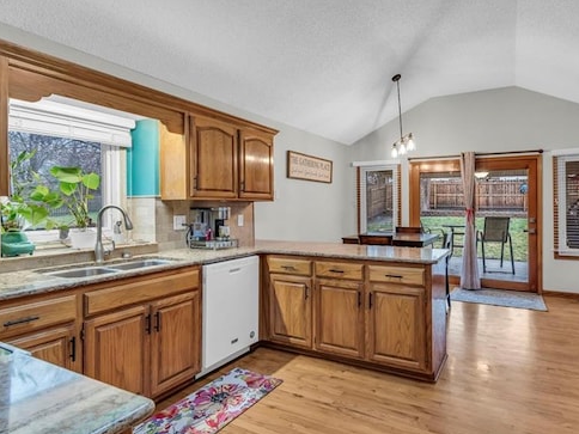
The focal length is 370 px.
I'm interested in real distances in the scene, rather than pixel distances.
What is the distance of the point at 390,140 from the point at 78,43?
179 inches

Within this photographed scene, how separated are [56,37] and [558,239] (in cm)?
579

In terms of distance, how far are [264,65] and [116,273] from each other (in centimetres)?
213

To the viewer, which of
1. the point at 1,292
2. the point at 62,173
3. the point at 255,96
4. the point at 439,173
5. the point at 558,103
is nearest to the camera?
the point at 1,292

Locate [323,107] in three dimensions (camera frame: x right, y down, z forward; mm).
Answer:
(432, -1358, 4527)

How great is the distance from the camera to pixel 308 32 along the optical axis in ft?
9.95

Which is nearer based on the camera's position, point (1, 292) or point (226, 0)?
point (1, 292)

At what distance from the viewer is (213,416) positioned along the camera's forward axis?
2.30 metres

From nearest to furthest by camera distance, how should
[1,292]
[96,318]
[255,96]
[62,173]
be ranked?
[1,292]
[96,318]
[62,173]
[255,96]

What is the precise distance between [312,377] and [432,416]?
0.91 m

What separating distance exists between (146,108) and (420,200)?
14.4ft

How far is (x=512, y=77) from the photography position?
4.60 metres

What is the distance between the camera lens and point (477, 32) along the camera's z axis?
3431 millimetres

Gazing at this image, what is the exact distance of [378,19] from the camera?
10.1 ft

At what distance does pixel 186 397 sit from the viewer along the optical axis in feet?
8.39

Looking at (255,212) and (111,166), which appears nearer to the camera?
(111,166)

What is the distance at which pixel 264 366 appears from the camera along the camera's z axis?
9.83 feet

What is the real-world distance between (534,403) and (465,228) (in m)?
3.38

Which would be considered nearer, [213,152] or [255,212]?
[213,152]

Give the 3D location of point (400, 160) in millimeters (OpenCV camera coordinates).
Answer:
(1819, -921, 5891)

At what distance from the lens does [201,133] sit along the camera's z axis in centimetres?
309

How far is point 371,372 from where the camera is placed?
2.82 m

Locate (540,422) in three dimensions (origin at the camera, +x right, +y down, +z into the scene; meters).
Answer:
(1.48, 1.21, 2.06)
